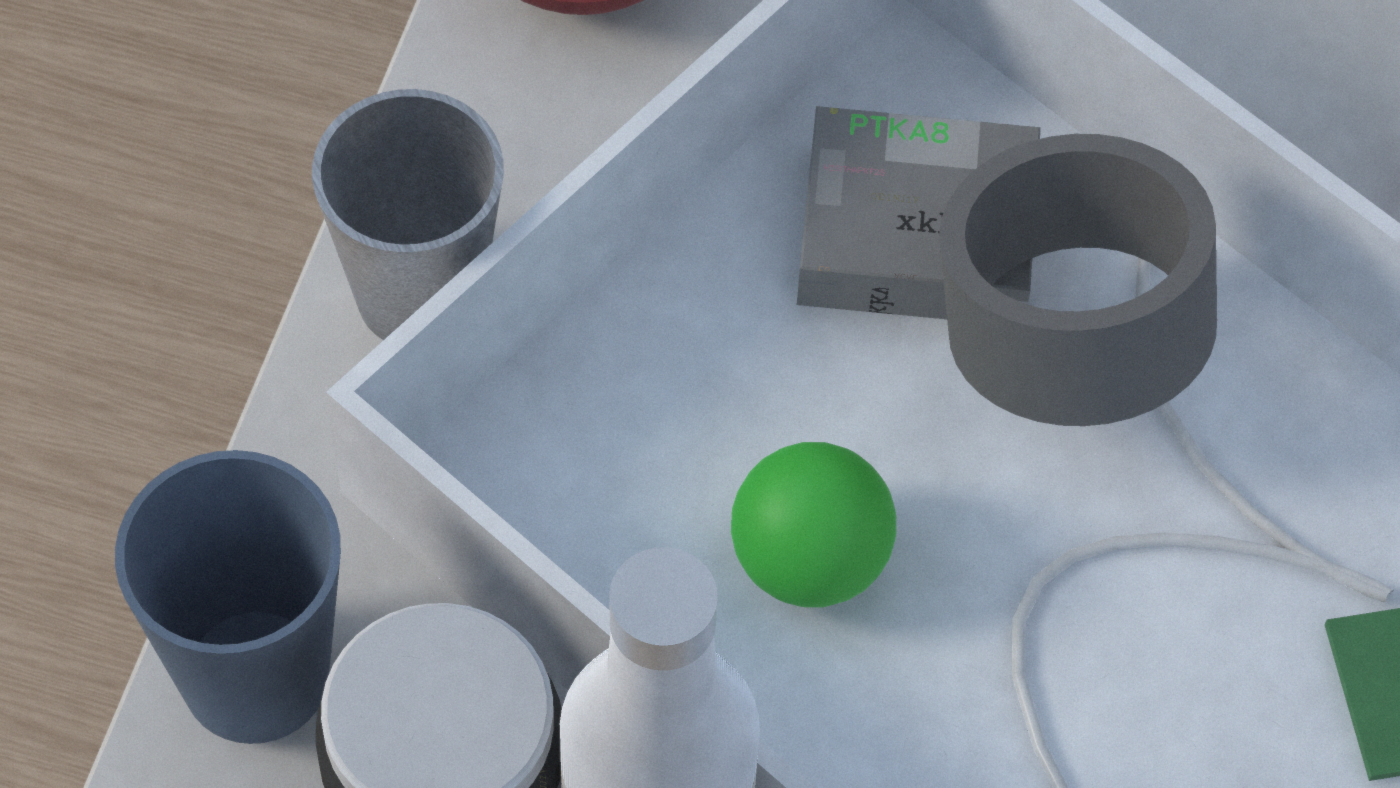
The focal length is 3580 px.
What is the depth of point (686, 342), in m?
1.290
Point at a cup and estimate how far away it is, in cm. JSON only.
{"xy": [407, 196], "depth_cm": 128.4}
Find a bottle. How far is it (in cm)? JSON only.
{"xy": [660, 689], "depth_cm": 101.1}
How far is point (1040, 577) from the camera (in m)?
1.243
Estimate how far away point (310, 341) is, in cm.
129.0
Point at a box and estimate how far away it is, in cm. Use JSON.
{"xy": [891, 208], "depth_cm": 128.6}
